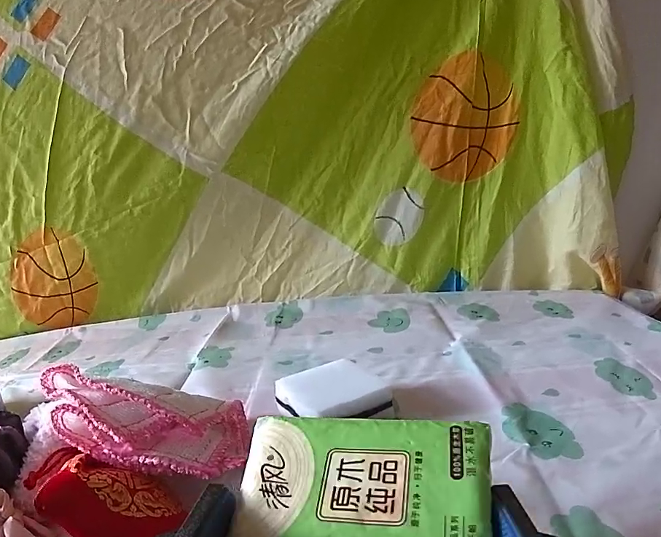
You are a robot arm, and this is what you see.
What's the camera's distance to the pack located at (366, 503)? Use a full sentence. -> The pack located at (366, 503) sits 9.5 cm from the camera.
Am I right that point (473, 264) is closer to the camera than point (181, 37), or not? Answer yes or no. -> no
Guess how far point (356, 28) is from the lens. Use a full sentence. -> Looking through the camera, point (356, 28) is about 46.5 cm away.
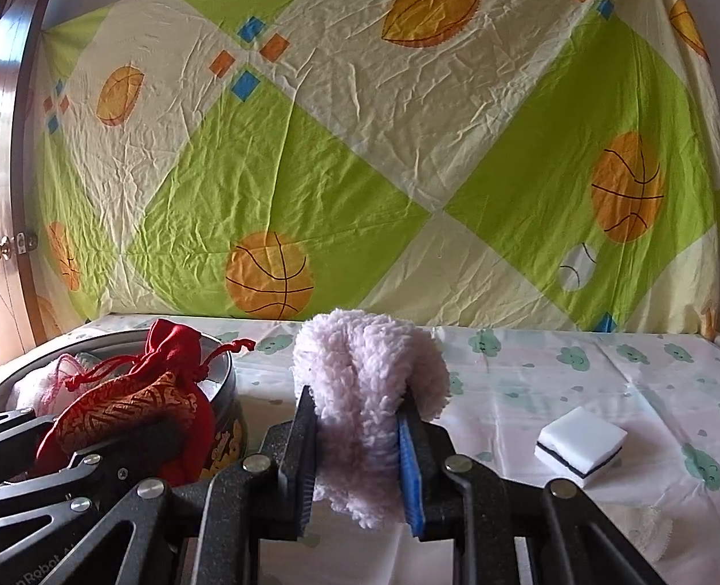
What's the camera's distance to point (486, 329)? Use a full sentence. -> Point (486, 329) sits 48.1 cm from the camera.
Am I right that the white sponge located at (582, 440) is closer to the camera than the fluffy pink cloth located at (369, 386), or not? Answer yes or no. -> no
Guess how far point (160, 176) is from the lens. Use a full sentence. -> Looking through the camera, point (160, 176) is about 50.0 cm away.
